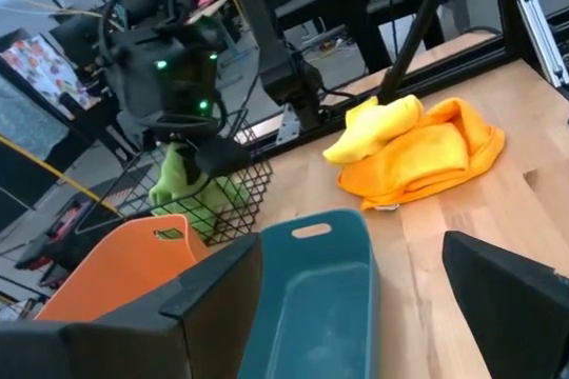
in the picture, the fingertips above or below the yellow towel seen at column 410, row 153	below
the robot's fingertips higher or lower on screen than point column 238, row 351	higher
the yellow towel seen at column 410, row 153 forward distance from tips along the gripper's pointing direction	33.7 cm
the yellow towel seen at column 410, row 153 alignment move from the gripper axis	right: 10.4 cm; down: 4.7 cm
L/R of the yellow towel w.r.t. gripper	right
